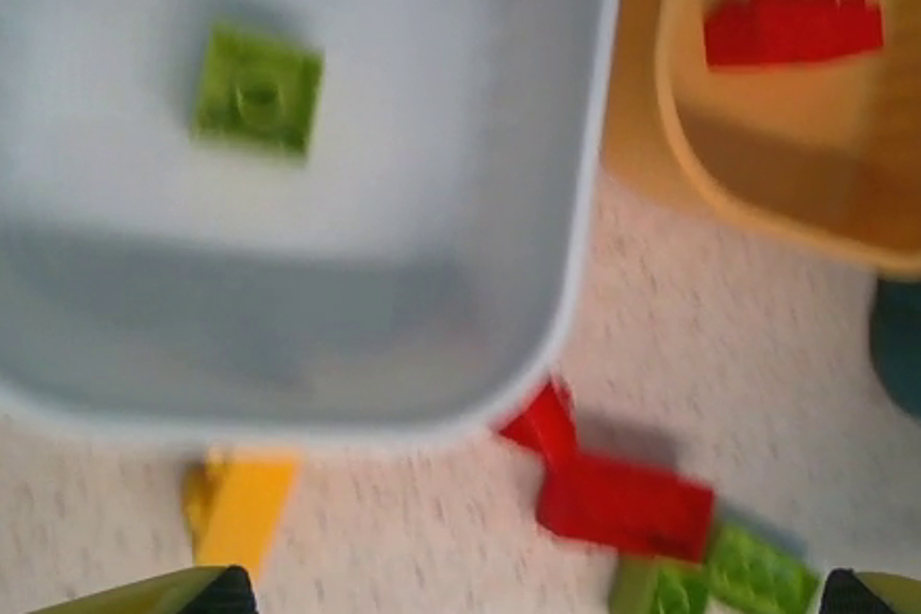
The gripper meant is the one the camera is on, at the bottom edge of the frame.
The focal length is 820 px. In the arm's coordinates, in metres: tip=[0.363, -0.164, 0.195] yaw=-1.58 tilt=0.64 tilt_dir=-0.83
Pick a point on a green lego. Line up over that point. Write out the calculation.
Green lego: at (260, 82)
Where the gripper would land: (308, 428)
Offset right in the picture ~ -0.004 m
Offset up in the picture ~ 0.091 m
Picture right, in the arm's axes = (cos(yaw), sin(yaw)) = (cos(-1.58), sin(-1.58)) = (-0.009, -1.000)
Picture up, in the arm's axes = (-sin(yaw), cos(yaw)) = (1.000, -0.009)
Move = offset right * picture right + offset up * picture up = -0.004 * (-0.009, -1.000) + 0.091 * (1.000, -0.009) = (0.091, 0.003) m
Target = tip + move = (0.363, -0.164) + (0.091, 0.003) = (0.454, -0.161) m
Distance to move = sqrt(0.091**2 + 0.003**2) = 0.091 m
Lined up before moving (within 0.02 m)? 0.091 >= 0.02, so no
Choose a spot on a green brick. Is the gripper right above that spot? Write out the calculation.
Green brick: at (757, 579)
Where the gripper would land: (308, 428)
Offset right in the picture ~ 0.199 m
Offset up in the picture ~ -0.092 m
Picture right, in the arm's axes = (cos(yaw), sin(yaw)) = (cos(-1.58), sin(-1.58)) = (-0.009, -1.000)
Picture up, in the arm's axes = (-sin(yaw), cos(yaw)) = (1.000, -0.009)
Move = offset right * picture right + offset up * picture up = 0.199 * (-0.009, -1.000) + (-0.092) * (1.000, -0.009) = (-0.094, -0.198) m
Target = tip + move = (0.363, -0.164) + (-0.094, -0.198) = (0.269, -0.362) m
Distance to move = sqrt((-0.094)**2 + (-0.198)**2) = 0.219 m
Lined up (within 0.02 m)? 0.219 >= 0.02, so no
